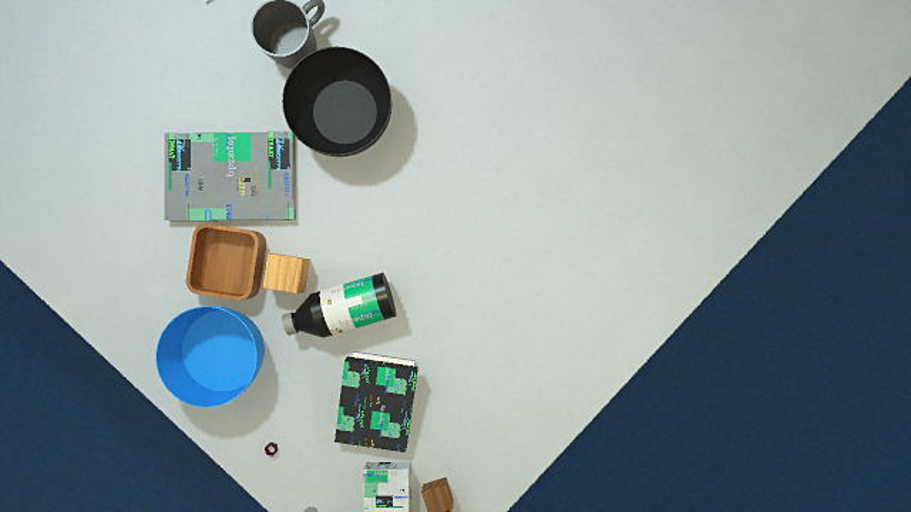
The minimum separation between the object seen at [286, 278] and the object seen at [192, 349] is 47 mm.
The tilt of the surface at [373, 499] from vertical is 90°.
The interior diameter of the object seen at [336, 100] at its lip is 142 mm.
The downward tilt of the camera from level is 89°.
